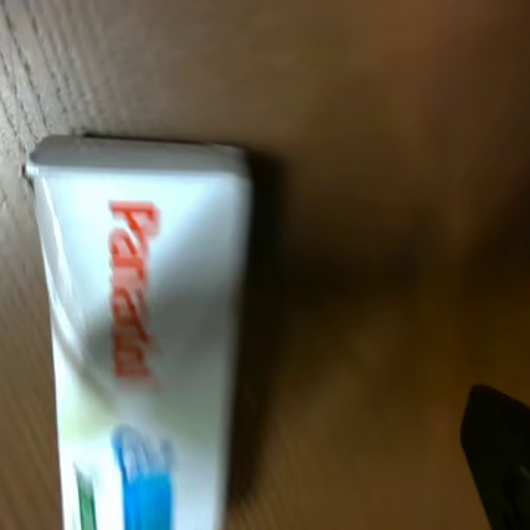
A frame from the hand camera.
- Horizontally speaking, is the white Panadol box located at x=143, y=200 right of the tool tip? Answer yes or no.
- No
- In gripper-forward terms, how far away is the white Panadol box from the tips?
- 2.9 centimetres
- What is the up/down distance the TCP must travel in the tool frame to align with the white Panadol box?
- Up 4.0 centimetres
